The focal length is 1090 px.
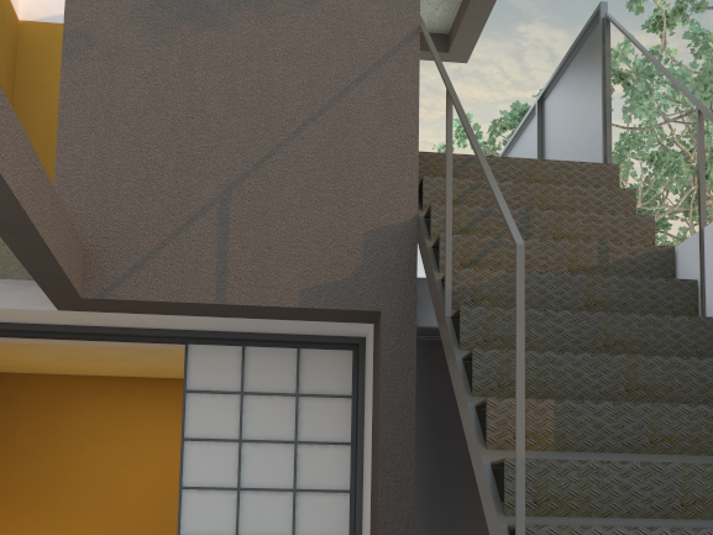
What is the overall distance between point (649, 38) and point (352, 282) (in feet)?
48.1

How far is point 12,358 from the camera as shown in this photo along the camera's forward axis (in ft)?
25.8

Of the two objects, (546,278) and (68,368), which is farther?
(68,368)

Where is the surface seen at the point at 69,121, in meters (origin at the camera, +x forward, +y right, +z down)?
(5.39, -1.37, -0.69)

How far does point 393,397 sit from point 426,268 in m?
0.65

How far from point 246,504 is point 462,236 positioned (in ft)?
6.40

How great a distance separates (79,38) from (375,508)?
8.82 ft

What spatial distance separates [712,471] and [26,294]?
3.45m

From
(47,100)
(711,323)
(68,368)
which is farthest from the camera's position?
(47,100)

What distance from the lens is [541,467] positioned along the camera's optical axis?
11.4 feet

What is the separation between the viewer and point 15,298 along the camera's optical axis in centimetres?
546

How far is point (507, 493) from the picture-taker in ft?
11.3

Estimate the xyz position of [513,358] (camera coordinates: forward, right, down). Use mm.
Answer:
(4080, 591, 343)

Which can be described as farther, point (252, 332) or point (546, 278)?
point (252, 332)

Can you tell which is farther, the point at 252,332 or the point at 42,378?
the point at 42,378

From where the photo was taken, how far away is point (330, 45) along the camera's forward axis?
563cm

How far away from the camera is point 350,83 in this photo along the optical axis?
5590mm

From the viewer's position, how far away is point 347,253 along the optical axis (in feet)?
17.6

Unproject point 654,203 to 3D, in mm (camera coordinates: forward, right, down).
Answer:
(12803, 3482, -746)

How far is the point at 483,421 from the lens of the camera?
398 cm

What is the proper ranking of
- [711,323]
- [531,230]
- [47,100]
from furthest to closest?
[47,100]
[531,230]
[711,323]

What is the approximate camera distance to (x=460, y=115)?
14.6 feet

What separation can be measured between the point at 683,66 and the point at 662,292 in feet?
18.6
